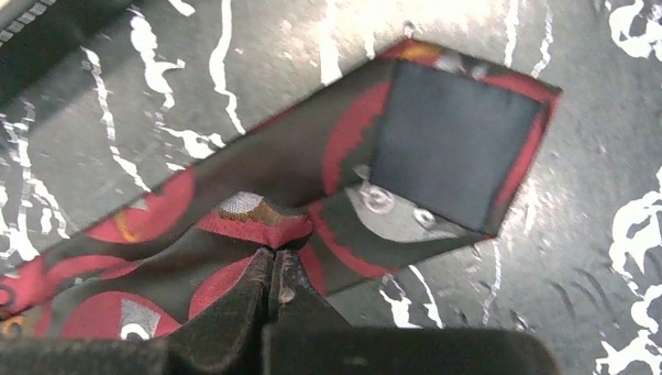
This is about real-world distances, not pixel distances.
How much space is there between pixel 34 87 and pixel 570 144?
0.687ft

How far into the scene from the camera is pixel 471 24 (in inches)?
6.69

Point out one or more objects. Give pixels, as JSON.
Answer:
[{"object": "tie", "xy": [251, 172]}]

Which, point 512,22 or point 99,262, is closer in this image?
point 512,22

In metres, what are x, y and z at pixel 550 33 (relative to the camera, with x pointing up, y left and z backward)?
(0.052, -0.074, -0.168)

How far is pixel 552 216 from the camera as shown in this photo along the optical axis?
7.22 inches

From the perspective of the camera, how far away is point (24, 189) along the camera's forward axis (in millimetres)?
200

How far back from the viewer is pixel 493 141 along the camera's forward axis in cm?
17.6

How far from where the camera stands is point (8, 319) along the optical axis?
0.21 meters

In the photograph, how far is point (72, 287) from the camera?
207 millimetres

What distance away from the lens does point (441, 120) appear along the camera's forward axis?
176mm

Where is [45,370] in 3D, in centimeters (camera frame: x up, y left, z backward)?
(-1.2, 1.9, -3.0)

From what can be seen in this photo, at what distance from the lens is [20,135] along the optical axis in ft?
0.64

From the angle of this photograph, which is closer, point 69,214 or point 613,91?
point 613,91

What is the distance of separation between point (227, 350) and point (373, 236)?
119 mm

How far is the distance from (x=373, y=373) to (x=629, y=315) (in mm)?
198

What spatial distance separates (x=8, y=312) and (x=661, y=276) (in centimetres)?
27.9
